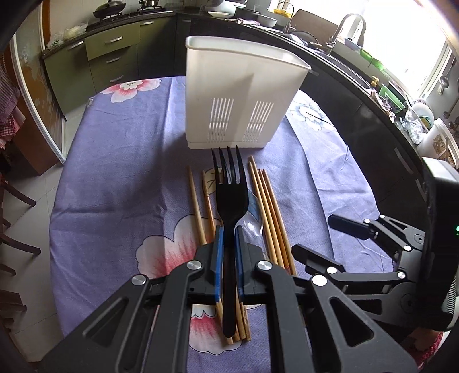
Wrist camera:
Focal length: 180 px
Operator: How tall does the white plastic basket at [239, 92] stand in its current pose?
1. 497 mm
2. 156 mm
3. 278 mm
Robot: 2. 156 mm
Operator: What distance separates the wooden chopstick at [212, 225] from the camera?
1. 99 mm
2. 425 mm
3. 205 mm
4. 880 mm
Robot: 3. 205 mm
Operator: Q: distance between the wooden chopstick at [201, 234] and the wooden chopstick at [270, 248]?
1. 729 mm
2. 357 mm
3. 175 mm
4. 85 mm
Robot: 4. 85 mm
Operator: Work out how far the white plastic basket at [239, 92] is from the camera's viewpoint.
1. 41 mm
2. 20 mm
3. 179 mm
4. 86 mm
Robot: 3. 179 mm
